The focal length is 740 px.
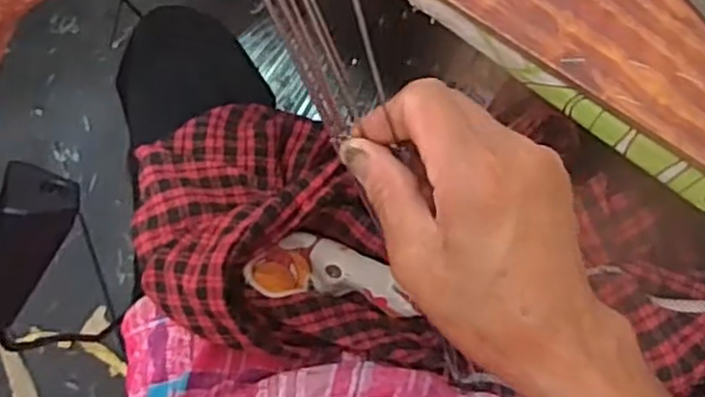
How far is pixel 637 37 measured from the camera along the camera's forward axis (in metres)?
0.39

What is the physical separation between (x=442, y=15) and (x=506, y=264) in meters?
0.20

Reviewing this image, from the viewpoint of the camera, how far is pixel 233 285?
0.52m

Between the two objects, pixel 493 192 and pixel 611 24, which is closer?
pixel 493 192

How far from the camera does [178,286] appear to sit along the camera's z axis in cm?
50.8

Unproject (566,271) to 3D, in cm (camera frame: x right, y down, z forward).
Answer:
(8.5, 2.9, 29.1)

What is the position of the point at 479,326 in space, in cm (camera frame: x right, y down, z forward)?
(5.0, 4.8, 28.7)

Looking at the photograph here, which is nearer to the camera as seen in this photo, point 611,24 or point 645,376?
point 645,376

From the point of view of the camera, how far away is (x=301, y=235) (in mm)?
526

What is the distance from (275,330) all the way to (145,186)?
0.14 meters

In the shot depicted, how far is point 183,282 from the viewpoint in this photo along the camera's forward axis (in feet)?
1.65

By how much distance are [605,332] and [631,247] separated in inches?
8.92

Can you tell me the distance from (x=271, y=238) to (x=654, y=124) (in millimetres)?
257

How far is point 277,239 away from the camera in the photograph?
0.51 m

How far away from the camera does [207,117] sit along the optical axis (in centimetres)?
60.2

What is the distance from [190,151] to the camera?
1.877 feet

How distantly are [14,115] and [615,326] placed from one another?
1.07m

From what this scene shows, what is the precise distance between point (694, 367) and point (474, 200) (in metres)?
0.26

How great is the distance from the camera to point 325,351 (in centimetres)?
54.3

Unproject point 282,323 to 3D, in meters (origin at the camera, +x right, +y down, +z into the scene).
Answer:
(-0.045, 0.081, 0.517)
